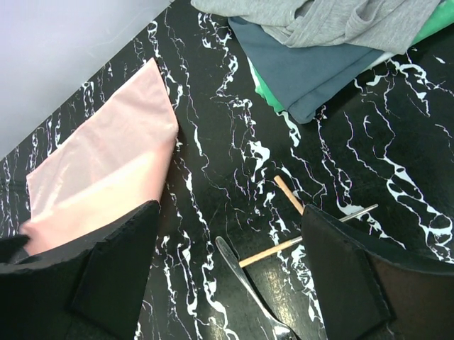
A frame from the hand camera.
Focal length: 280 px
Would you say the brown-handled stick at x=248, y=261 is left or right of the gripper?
Right
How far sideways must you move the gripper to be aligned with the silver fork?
Right by 2.5 inches
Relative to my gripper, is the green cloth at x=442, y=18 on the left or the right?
Right
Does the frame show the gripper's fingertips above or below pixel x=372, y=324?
Above
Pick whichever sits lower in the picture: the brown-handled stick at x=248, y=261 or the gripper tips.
The brown-handled stick at x=248, y=261
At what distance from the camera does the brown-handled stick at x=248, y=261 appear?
14.1 inches
